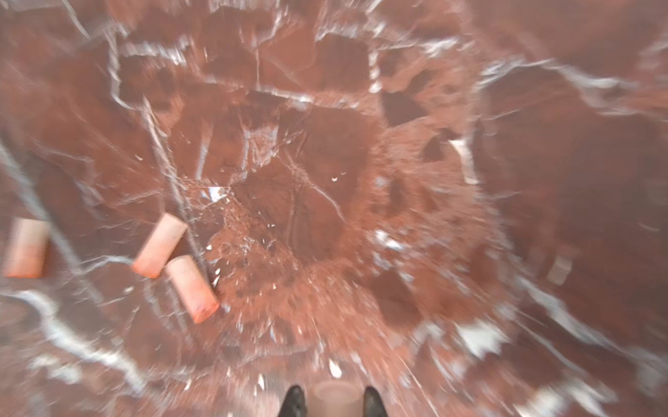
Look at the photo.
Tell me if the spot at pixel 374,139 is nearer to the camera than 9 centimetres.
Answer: no
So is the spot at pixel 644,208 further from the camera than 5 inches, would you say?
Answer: yes
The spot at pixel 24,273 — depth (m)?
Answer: 0.230 metres
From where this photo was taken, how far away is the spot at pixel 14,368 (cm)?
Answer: 22.3 centimetres
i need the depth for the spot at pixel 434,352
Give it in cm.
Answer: 18.5 centimetres
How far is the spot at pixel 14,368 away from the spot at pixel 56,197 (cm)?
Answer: 10.8 centimetres
